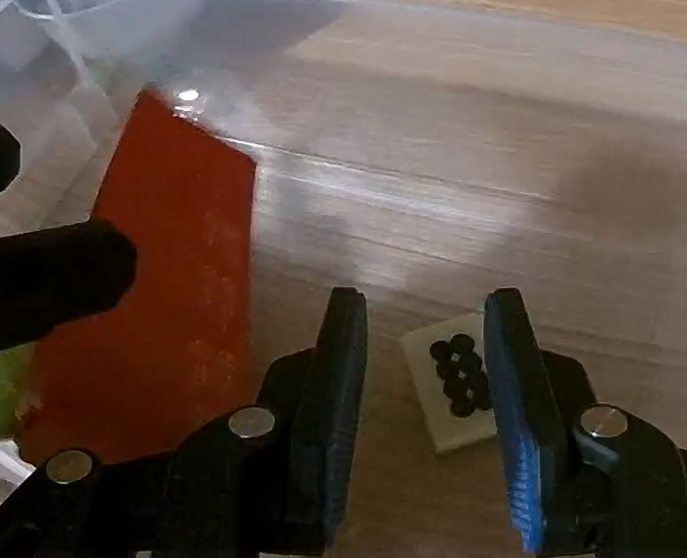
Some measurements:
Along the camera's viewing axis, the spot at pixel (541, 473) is 2.9 inches out.
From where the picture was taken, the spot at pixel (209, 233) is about 7.6 inches away.
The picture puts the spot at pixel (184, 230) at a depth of 7.4 inches.
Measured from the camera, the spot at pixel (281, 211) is 8.5 inches away.
